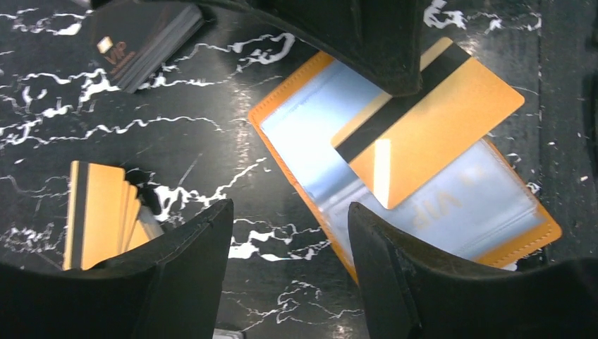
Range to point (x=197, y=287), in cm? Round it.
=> Its depth is about 10 centimetres.
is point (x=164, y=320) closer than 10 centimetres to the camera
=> Yes
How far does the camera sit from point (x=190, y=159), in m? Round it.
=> The depth is 0.23 metres.
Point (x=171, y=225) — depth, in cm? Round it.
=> Roughly 23 centimetres.
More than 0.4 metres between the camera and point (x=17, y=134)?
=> No
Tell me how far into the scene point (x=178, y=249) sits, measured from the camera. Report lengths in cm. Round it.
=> About 9 centimetres from the camera.
